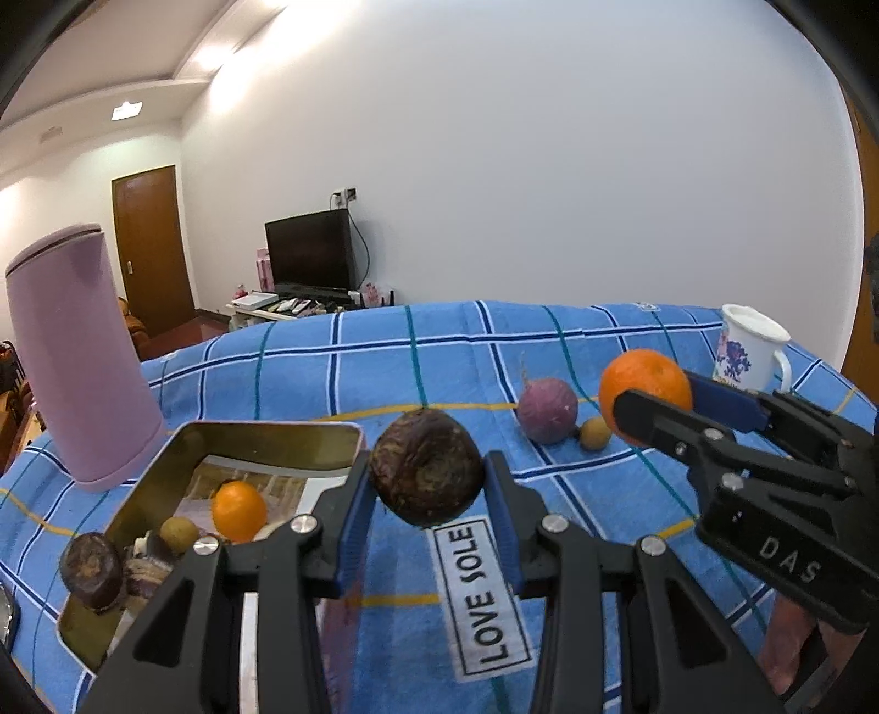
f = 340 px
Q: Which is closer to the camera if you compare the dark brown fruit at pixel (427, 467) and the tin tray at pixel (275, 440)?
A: dark brown fruit
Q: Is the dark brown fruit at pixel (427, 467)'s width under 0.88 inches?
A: No
